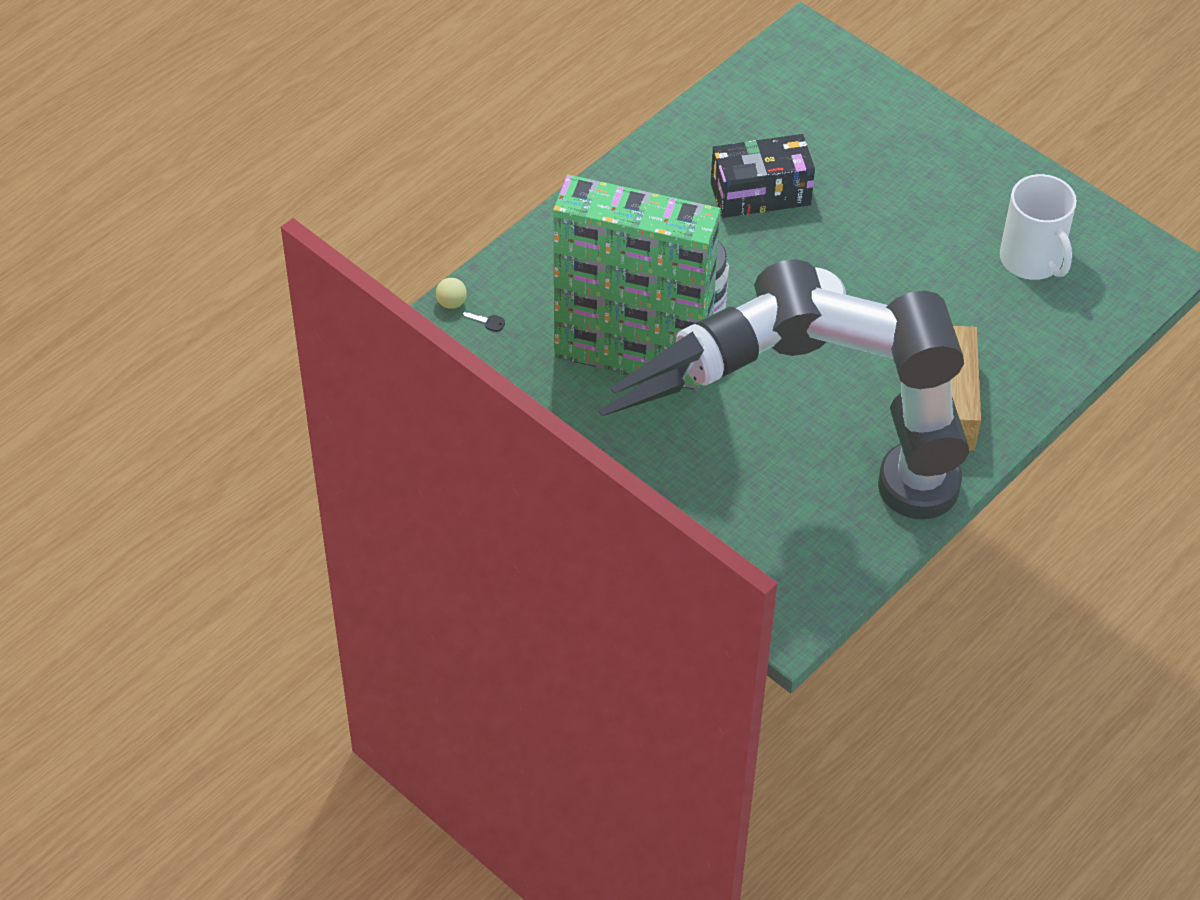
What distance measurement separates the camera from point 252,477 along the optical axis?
427.9 cm

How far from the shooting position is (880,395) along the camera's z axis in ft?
10.532

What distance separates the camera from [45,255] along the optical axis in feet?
14.993

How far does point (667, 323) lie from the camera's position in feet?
10.246

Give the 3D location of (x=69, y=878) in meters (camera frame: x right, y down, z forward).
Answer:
(-0.800, 0.646, 3.830)

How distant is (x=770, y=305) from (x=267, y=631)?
1461 mm

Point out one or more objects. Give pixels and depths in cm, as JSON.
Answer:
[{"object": "box", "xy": [629, 273], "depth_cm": 306.9}, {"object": "ball", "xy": [451, 293], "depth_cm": 325.8}]

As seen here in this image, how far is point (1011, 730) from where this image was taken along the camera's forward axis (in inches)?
157.44

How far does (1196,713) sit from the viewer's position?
402.1cm

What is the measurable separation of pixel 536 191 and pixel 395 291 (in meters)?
0.347

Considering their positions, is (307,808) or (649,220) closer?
(649,220)

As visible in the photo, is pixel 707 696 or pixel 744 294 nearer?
pixel 707 696

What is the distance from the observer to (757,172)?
10.953ft

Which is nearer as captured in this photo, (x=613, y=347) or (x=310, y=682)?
(x=613, y=347)

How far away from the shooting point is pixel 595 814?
340.1cm

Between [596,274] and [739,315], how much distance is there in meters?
0.255

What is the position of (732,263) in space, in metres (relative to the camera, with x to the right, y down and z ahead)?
(0.174, -0.245, 3.339)

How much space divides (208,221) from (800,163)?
63.20 inches
